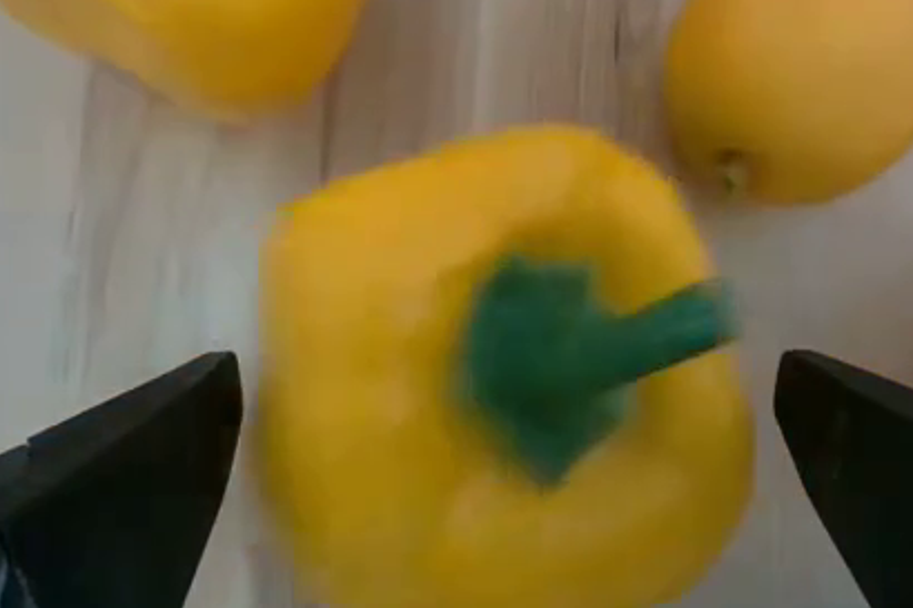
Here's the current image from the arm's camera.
[request] Robot, is the yellow bell pepper @ <504, 390> under 0.03 m from your finger tips? Answer yes or no.
[reply] Yes.
